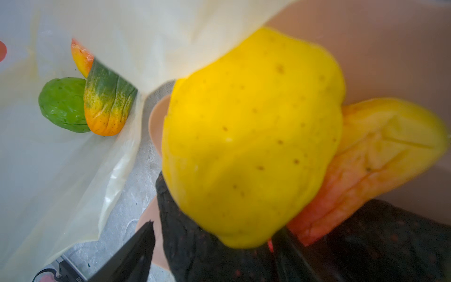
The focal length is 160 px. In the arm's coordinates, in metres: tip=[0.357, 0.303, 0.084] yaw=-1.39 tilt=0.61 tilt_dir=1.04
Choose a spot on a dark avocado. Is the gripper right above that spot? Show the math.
Dark avocado: at (195, 244)
Where the gripper would land: (211, 231)
Error right in the picture ≈ 0.001 m
Error up in the picture ≈ 0.005 m (measured in the arm's xy plane; from this camera angle, the point appears below the landing spot)
Picture right, in the arm's axes = (cos(yaw), sin(yaw)) = (cos(-1.39), sin(-1.39)) = (0.180, -0.984)
Picture up, in the arm's axes = (-sin(yaw), cos(yaw)) = (0.984, 0.180)
Move = error right · picture right + error up · picture up = 0.001 · (0.180, -0.984) + 0.005 · (0.984, 0.180) = (0.005, 0.000) m
New position = tip + move = (0.357, 0.303) + (0.005, 0.000) = (0.362, 0.303) m
Length of the move = √(0.005² + 0.000²) = 0.005 m
Lined up (within 0.02 m)? 0.005 < 0.02, so yes
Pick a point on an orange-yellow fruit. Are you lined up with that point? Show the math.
Orange-yellow fruit: at (380, 146)
Where the gripper would land: (211, 231)
Error right in the picture ≈ 0.076 m
Error up in the picture ≈ 0.050 m
Picture right, in the arm's axes = (cos(yaw), sin(yaw)) = (cos(-1.39), sin(-1.39)) = (0.180, -0.984)
Picture up, in the arm's axes = (-sin(yaw), cos(yaw)) = (0.984, 0.180)
Move = error right · picture right + error up · picture up = 0.076 · (0.180, -0.984) + 0.050 · (0.984, 0.180) = (0.063, -0.066) m
New position = tip + move = (0.357, 0.303) + (0.063, -0.066) = (0.420, 0.237) m
Length of the move = √(0.063² + (-0.066)²) = 0.091 m
Lined up (within 0.02 m)? 0.091 ≥ 0.02, so no
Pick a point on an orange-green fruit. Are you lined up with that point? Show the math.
Orange-green fruit: at (107, 104)
Where the gripper would land: (211, 231)
Error right in the picture ≈ -0.154 m
Error up in the picture ≈ 0.082 m
Picture right, in the arm's axes = (cos(yaw), sin(yaw)) = (cos(-1.39), sin(-1.39)) = (0.180, -0.984)
Picture up, in the arm's axes = (-sin(yaw), cos(yaw)) = (0.984, 0.180)
Move = error right · picture right + error up · picture up = -0.154 · (0.180, -0.984) + 0.082 · (0.984, 0.180) = (0.053, 0.166) m
New position = tip + move = (0.357, 0.303) + (0.053, 0.166) = (0.410, 0.469) m
Length of the move = √(0.053² + 0.166²) = 0.174 m
Lined up (within 0.02 m)? 0.174 ≥ 0.02, so no
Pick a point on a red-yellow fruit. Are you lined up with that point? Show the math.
Red-yellow fruit: at (81, 58)
Where the gripper would land: (211, 231)
Error right in the picture ≈ -0.189 m
Error up in the picture ≈ 0.135 m
Picture right, in the arm's axes = (cos(yaw), sin(yaw)) = (cos(-1.39), sin(-1.39)) = (0.180, -0.984)
Picture up, in the arm's axes = (-sin(yaw), cos(yaw)) = (0.984, 0.180)
Move = error right · picture right + error up · picture up = -0.189 · (0.180, -0.984) + 0.135 · (0.984, 0.180) = (0.099, 0.210) m
New position = tip + move = (0.357, 0.303) + (0.099, 0.210) = (0.456, 0.513) m
Length of the move = √(0.099² + 0.210²) = 0.232 m
Lined up (within 0.02 m)? 0.232 ≥ 0.02, so no
